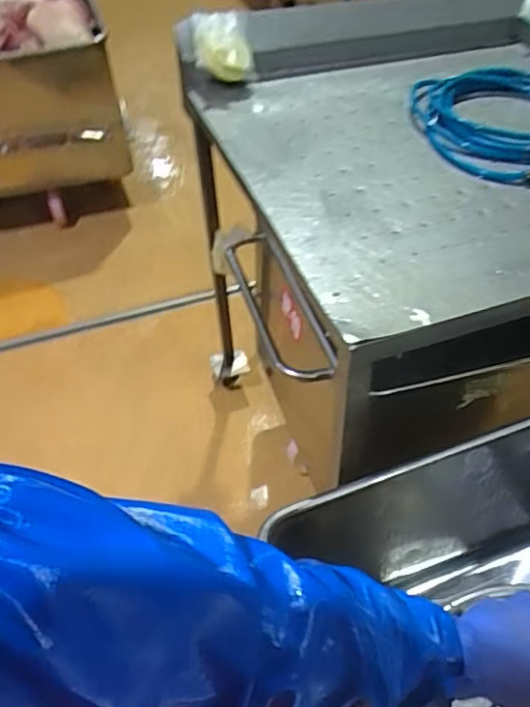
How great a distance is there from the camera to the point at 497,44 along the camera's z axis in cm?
139.0

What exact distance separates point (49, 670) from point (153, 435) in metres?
1.634

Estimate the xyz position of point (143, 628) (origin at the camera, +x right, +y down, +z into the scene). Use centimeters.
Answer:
(-6.1, 13.9, 30.1)

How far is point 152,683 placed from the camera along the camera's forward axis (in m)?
0.313

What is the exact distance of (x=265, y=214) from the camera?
0.979m

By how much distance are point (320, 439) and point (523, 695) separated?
3.916 feet

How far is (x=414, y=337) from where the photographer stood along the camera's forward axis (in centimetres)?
80.7

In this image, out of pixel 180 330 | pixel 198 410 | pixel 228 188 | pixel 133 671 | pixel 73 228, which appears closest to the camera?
pixel 133 671

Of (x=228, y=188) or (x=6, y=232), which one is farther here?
(x=6, y=232)

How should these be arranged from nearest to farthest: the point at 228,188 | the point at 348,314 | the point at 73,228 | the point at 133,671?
the point at 133,671, the point at 348,314, the point at 228,188, the point at 73,228

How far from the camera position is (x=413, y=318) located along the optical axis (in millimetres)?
807

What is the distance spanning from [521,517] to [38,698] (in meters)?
1.146

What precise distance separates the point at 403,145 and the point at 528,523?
2.658 feet

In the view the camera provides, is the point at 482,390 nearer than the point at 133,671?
No

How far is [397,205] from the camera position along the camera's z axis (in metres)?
1.003

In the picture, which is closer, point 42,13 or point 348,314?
point 348,314

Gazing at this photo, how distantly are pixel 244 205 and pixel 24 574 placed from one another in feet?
3.433

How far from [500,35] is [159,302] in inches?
50.23

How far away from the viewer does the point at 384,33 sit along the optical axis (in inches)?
51.70

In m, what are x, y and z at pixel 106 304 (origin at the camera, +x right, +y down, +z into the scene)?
(-0.535, -0.158, 2.166)

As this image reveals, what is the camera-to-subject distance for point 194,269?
2161 millimetres

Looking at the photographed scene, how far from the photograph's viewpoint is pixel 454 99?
1.229m

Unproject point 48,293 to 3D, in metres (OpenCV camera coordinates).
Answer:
(-0.734, -0.197, 2.190)
